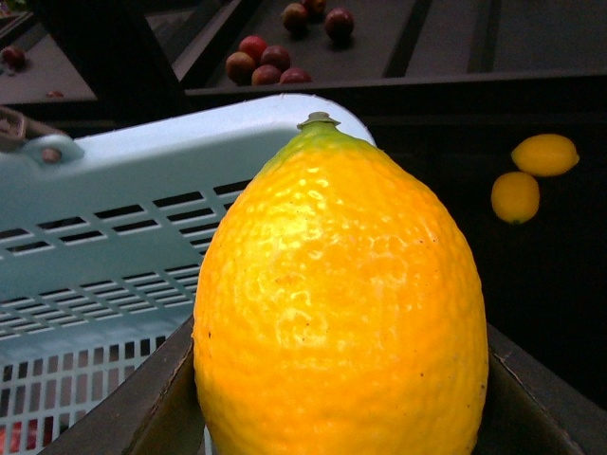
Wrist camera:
**Question:** How far is the surface at (280, 293) from where the picture was taken?
[a] 11 cm [b] 4 cm [c] 6 cm
**Answer:** [c] 6 cm

**Question:** Which has the larger depth value, the lemon at pixel (339, 285) or the basket at pixel (143, 181)?
[a] the basket [b] the lemon
**Answer:** [a] the basket

**Question:** dist the basket at pixel (143, 181) to the lemon at pixel (339, 285)?
[a] 8 cm [b] 14 cm
**Answer:** [b] 14 cm

**Question:** What's the camera's distance to the surface at (555, 144)?
[a] 59 cm [b] 96 cm
**Answer:** [a] 59 cm

**Question:** Tell me the distance between the camera and the surface at (193, 151).
[a] 25 cm [b] 16 cm
**Answer:** [b] 16 cm

**Question:** i need the depth for the surface at (271, 125)
[a] 7 cm [b] 33 cm [c] 15 cm [d] 3 cm
**Answer:** [c] 15 cm

**Question:** need distance the surface at (530, 438) to the surface at (193, 151)
[a] 15 cm [b] 59 cm [c] 7 cm [d] 29 cm
**Answer:** [a] 15 cm

**Question:** What is the direct line distance between the surface at (424, 290) and the surface at (555, 144)?
[a] 67 cm [b] 37 cm [c] 121 cm [d] 218 cm
**Answer:** [a] 67 cm

